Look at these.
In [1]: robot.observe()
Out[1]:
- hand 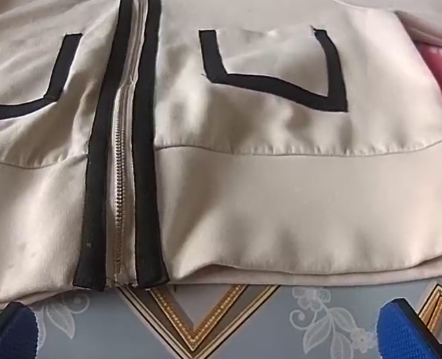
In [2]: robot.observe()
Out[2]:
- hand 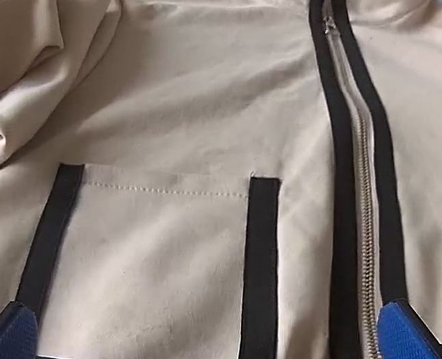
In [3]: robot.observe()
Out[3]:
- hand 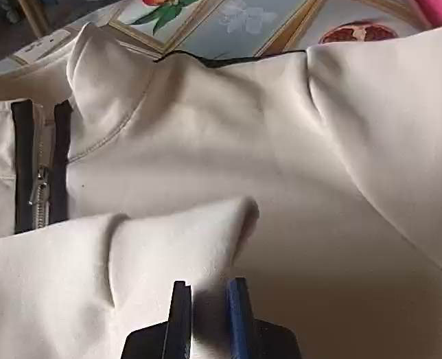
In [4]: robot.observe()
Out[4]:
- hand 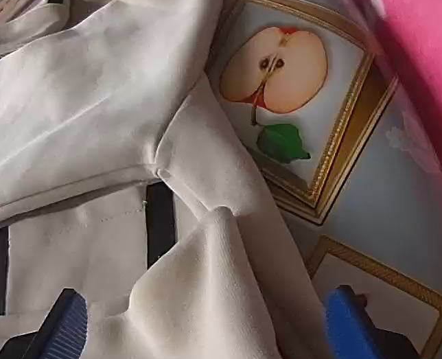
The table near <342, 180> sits 19.2 centimeters from the camera.
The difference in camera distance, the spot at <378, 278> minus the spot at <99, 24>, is -14.2 centimeters.
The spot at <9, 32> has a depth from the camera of 34.3 centimeters.
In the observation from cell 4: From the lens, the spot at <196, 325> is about 15.7 centimeters away.
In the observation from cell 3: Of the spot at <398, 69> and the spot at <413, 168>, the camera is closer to the spot at <413, 168>.
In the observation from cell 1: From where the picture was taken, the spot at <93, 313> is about 18.4 centimeters away.
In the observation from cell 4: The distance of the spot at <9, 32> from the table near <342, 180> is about 32.6 centimeters.
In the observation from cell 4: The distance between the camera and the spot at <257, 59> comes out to 24.6 centimeters.
